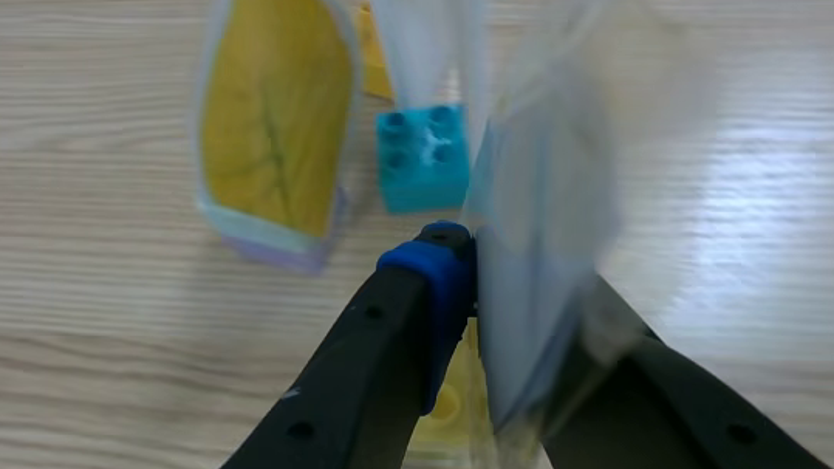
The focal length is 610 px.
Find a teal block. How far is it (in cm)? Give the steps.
Position in the image: (423, 155)
Endpoints: (417, 109), (426, 210)
Apparent span = sqrt((426 - 417)^2 + (210 - 109)^2) = 101 px
Actual span: about 3.6 cm
Depth = focal length * actual span / apparent span = 610 * 3.6 / 101 = 21.7 cm
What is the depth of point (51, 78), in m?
0.273
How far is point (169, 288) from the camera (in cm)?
22.0
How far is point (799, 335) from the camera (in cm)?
19.1
